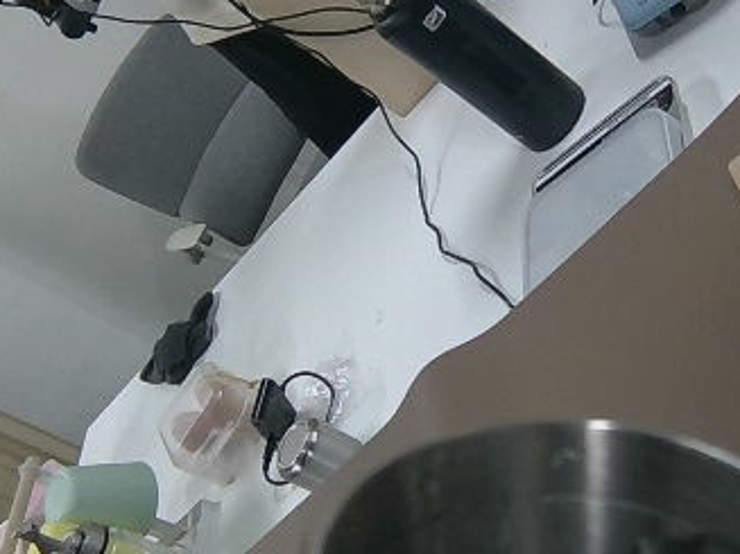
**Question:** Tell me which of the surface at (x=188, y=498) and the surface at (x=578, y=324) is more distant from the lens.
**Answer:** the surface at (x=188, y=498)

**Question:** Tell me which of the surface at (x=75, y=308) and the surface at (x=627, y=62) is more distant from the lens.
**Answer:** the surface at (x=75, y=308)

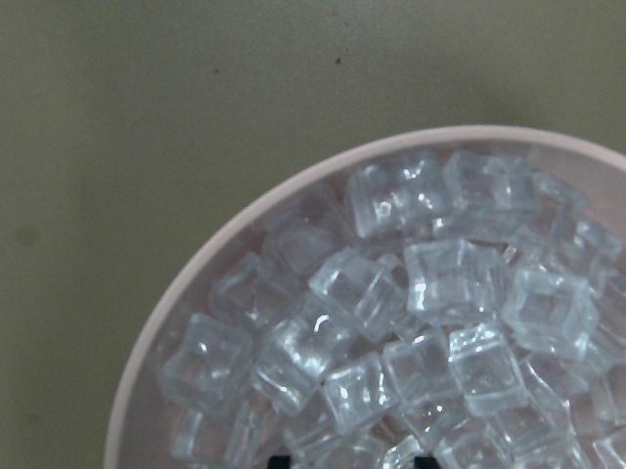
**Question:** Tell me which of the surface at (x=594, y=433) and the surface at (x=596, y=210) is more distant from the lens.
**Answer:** the surface at (x=594, y=433)

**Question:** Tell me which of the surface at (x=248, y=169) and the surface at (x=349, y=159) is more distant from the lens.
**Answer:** the surface at (x=248, y=169)

